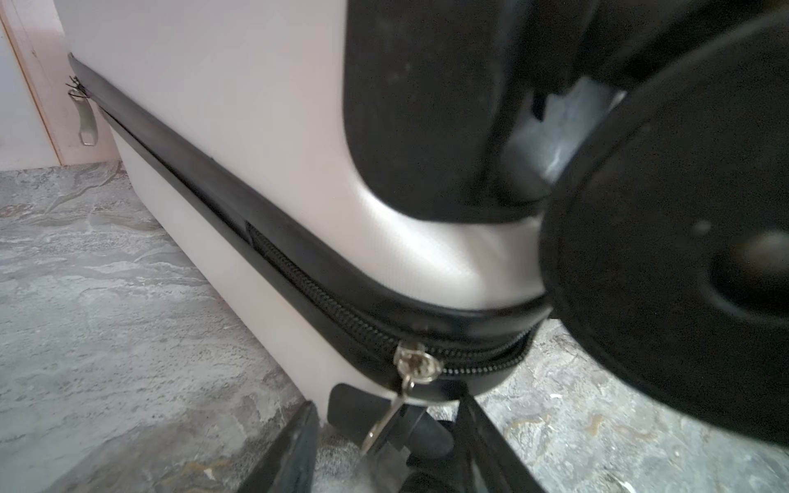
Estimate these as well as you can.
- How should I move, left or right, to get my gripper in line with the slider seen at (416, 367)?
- right
